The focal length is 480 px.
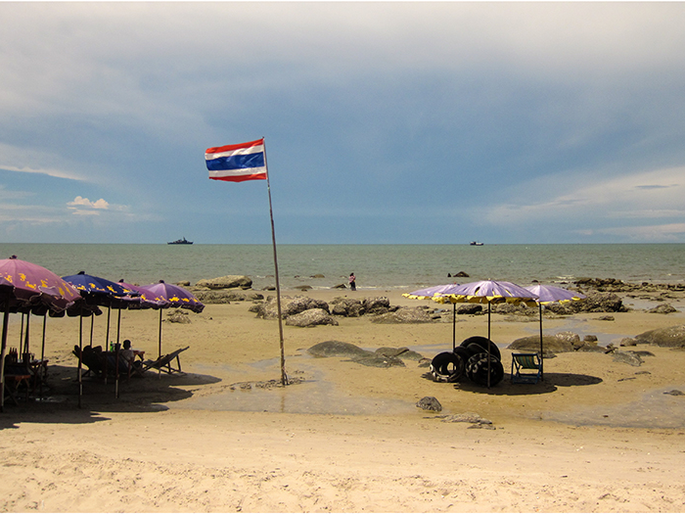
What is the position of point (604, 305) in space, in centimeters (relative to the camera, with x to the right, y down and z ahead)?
(1502, 283, 2639)

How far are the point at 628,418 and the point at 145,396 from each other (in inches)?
395

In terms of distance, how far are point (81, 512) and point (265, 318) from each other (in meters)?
19.1

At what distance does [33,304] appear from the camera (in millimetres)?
9147

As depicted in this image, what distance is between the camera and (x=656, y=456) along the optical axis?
6684mm

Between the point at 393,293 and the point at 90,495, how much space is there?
35253 mm

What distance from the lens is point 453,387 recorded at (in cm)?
1145

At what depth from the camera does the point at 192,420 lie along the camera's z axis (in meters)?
8.75

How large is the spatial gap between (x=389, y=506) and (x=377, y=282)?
48734mm

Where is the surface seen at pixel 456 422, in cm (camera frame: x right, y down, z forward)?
(210, 305, 864)

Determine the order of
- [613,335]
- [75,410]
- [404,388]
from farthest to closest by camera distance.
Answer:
[613,335], [404,388], [75,410]

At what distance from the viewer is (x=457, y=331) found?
20.4 m

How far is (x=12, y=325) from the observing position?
2079 centimetres

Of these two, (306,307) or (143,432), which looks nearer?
(143,432)

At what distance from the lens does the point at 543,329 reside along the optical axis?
830 inches

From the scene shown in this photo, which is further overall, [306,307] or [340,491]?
[306,307]

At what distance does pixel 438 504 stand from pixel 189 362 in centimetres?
1105

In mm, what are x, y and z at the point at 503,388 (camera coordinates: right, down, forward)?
(3935, 3210, 11383)

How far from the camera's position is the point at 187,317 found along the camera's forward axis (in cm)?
2223

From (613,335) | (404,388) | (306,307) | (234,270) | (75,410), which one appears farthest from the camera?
(234,270)

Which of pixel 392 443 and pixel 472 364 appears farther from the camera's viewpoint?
pixel 472 364

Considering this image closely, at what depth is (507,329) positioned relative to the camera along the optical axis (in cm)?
2106

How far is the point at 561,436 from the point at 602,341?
1191cm
